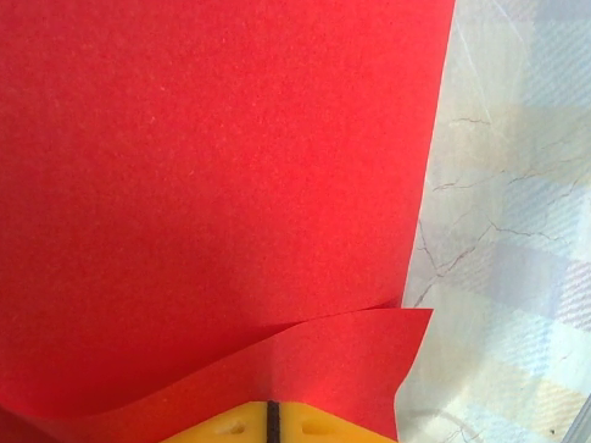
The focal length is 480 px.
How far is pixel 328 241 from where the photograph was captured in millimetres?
94

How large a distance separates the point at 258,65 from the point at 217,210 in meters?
0.023

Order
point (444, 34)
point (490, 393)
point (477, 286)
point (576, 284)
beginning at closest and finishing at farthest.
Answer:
point (444, 34) → point (477, 286) → point (490, 393) → point (576, 284)

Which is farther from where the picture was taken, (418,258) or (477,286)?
(477,286)

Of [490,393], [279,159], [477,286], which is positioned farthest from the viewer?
[490,393]

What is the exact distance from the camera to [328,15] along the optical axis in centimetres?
8.2

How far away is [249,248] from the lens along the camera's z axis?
3.11 inches

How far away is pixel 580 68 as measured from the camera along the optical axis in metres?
0.193

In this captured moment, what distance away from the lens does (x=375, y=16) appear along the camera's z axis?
0.299 ft

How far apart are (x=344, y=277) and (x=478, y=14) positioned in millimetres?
74

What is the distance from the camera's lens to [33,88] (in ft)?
0.164

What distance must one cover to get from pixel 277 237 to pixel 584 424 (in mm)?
531

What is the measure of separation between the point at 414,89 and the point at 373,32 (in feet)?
0.064

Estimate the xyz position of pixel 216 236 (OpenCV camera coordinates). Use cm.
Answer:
(-1.2, 0.2, 7.3)

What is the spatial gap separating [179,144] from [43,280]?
25 mm

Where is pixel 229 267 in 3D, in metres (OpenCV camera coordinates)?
(-0.011, 0.008, 0.077)

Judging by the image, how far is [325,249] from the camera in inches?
3.73

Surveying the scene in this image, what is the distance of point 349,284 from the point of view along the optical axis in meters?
0.104

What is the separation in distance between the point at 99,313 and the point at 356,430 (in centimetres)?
4.4

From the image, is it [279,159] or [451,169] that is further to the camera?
[451,169]

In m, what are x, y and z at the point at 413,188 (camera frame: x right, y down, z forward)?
(0.028, -0.008, 0.115)

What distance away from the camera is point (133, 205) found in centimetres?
6.2

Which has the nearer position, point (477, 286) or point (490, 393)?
point (477, 286)
